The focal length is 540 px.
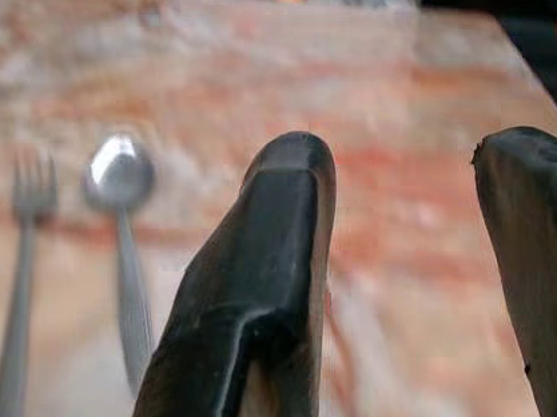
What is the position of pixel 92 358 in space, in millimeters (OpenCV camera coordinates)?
(-72, 58, 222)

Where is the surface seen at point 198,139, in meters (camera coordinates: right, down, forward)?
(-0.058, -0.051, 0.397)

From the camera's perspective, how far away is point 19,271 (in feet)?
0.875

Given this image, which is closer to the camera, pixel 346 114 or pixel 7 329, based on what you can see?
pixel 7 329

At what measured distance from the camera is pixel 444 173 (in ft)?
1.173

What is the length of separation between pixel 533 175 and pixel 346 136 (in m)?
0.338

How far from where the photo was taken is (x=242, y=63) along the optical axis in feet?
1.870

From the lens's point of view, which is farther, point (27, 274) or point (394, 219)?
point (394, 219)

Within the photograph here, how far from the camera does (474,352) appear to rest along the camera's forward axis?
22.2 centimetres

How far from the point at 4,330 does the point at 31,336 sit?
0.012 meters

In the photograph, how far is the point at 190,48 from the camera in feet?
2.023

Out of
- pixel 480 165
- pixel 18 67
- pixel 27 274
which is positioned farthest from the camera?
pixel 18 67

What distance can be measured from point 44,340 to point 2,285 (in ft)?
0.152

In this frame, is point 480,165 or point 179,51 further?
point 179,51

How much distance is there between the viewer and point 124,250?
28.0cm

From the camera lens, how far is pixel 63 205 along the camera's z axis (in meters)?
0.316

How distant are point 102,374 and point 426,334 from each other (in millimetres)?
131

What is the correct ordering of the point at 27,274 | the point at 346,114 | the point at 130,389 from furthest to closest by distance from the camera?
the point at 346,114, the point at 27,274, the point at 130,389

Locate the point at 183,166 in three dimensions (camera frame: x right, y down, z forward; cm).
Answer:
(-6.2, -2.8, 36.0)

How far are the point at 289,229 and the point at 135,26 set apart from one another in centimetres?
71.1

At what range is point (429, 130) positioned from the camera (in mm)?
423

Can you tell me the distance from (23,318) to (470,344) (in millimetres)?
190

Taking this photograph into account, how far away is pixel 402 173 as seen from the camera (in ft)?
1.170
